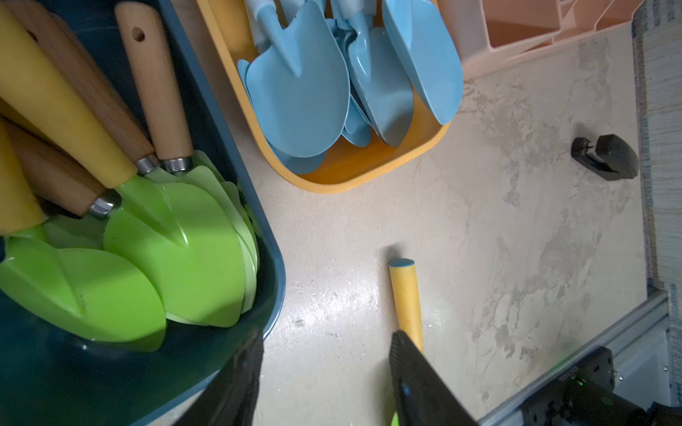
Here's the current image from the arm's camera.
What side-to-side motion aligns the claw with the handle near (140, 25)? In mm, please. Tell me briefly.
105 millimeters left, more or less.
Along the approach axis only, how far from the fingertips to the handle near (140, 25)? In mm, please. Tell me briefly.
98 millimeters forward.
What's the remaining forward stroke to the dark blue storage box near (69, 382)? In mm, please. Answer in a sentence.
It's 25 millimeters.
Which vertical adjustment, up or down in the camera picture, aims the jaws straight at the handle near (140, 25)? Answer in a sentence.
Shift up, then it points at the handle near (140, 25).
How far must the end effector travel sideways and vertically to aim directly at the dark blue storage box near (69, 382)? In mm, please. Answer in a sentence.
Move 165 millimeters left and 73 millimeters down.
